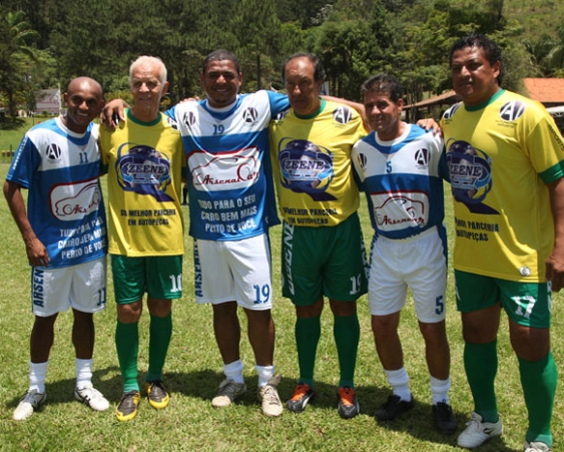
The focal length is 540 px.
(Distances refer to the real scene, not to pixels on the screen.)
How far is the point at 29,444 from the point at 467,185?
3.28 metres

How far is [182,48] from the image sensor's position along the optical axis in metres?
52.4

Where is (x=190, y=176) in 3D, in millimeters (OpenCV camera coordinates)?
(-677, -364, 3960)

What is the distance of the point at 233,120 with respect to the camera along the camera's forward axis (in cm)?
387

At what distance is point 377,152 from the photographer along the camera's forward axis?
3622 millimetres

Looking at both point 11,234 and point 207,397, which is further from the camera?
point 11,234

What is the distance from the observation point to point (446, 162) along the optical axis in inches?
137

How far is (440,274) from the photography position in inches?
142

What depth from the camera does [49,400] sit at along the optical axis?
164 inches

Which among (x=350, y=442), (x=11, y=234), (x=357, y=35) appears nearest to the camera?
(x=350, y=442)

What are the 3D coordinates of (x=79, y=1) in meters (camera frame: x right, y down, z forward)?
(-21.67, -24.06, 57.49)

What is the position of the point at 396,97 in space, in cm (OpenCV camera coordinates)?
(75, -85, 356)

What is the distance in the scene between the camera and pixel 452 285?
7.20 metres

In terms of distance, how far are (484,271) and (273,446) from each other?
1.77 m

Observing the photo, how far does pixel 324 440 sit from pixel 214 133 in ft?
7.42

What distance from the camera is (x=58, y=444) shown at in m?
3.53

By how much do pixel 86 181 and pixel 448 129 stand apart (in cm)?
253

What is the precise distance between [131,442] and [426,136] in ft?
9.25

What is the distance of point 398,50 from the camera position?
5403cm

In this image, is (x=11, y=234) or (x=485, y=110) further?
(x=11, y=234)

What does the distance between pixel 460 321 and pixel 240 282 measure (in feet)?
9.96

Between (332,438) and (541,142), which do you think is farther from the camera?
(332,438)

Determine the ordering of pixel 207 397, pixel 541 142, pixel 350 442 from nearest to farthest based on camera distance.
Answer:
pixel 541 142, pixel 350 442, pixel 207 397
